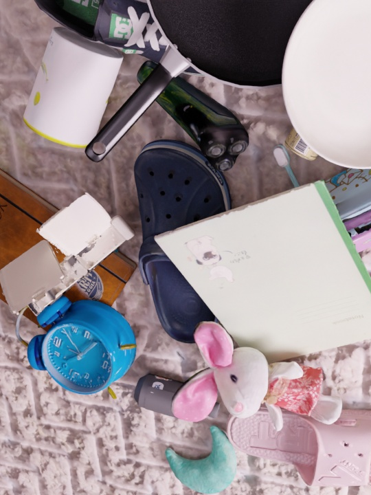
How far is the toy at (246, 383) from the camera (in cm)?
74.8
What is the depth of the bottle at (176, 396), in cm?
82.6
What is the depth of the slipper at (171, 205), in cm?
72.5
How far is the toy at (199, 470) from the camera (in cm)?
86.1
